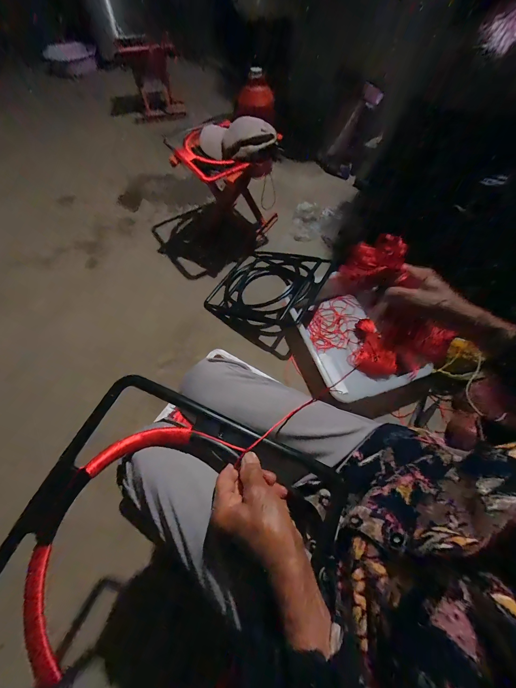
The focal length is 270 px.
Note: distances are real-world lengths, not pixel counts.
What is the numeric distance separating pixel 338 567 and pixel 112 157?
152.3cm

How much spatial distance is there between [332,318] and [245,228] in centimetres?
60.4

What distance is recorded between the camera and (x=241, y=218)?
3.955 ft

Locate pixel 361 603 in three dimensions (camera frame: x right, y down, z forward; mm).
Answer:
(92, 231, 245)

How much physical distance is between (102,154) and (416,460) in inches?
59.17

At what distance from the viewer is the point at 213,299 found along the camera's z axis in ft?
3.20

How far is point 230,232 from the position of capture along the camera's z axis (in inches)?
49.35

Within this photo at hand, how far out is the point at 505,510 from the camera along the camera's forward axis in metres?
0.19

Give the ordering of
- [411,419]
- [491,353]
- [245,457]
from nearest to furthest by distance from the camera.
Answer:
1. [245,457]
2. [491,353]
3. [411,419]

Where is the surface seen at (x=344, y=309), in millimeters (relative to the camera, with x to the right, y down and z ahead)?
(295, -120, 940)

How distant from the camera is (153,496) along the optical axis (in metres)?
0.32

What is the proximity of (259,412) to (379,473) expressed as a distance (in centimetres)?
16.3

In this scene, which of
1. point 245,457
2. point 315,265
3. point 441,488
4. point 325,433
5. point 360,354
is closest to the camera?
point 441,488

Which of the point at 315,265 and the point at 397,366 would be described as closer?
the point at 397,366

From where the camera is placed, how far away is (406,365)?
80.5cm

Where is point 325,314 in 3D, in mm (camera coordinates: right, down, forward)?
(231, -101, 943)

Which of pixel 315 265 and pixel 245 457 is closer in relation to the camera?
pixel 245 457

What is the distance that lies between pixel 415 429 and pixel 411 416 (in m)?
0.44

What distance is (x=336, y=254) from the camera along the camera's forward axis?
37.14 inches

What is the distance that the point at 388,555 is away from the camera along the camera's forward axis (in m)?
0.24

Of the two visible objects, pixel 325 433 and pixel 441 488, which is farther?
pixel 325 433

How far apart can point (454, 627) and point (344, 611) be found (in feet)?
0.40

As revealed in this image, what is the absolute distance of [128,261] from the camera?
1113 millimetres
